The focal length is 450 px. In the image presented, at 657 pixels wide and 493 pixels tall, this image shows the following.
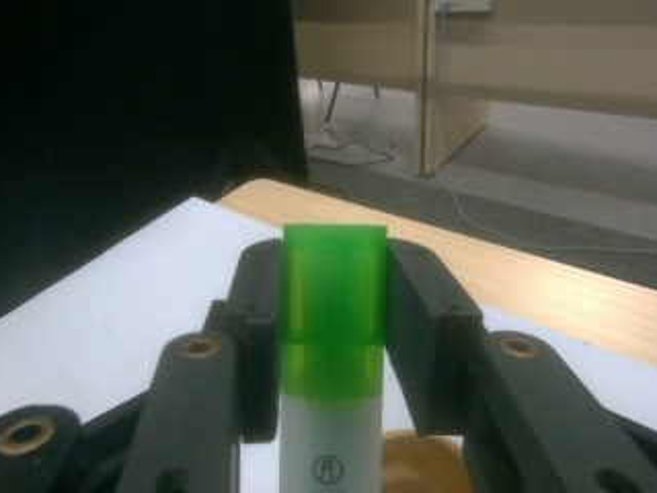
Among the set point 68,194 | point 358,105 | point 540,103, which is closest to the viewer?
point 68,194

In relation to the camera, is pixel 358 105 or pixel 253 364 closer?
pixel 253 364

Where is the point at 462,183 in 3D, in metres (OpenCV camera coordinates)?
(0.497, -0.234, 1.707)

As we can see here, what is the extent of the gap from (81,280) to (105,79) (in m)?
0.665

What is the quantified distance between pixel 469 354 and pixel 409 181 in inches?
67.93

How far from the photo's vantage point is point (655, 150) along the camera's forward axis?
1778 millimetres

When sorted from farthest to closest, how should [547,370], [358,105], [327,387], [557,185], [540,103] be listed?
[358,105]
[557,185]
[540,103]
[327,387]
[547,370]

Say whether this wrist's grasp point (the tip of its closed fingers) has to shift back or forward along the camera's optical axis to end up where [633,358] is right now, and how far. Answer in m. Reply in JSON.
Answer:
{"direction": "forward", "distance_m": 0.200}

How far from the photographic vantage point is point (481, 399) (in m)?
0.070

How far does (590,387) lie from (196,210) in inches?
14.66

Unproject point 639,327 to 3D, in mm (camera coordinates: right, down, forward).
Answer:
(220, 58, 333)

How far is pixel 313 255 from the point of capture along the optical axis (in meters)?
0.092

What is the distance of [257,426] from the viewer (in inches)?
3.01

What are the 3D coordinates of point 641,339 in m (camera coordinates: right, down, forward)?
(0.216, 0.065, 0.324)

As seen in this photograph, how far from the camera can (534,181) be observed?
1.683 m

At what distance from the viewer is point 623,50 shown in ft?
4.049

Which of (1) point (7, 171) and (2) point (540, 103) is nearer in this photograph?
(1) point (7, 171)

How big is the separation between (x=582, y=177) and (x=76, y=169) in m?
1.643

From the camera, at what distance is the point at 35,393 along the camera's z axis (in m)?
0.296

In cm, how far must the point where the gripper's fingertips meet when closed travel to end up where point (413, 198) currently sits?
159.0

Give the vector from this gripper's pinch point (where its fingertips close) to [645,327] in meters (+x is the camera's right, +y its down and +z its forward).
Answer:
(0.224, 0.049, 0.220)

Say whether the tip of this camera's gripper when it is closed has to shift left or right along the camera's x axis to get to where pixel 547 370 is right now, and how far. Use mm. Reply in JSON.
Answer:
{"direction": "right", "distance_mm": 31}

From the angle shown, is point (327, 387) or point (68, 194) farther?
point (68, 194)

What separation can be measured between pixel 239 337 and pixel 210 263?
0.334 metres

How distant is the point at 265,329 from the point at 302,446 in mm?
31

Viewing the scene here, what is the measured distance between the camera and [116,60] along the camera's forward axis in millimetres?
895

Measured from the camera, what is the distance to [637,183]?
1622mm
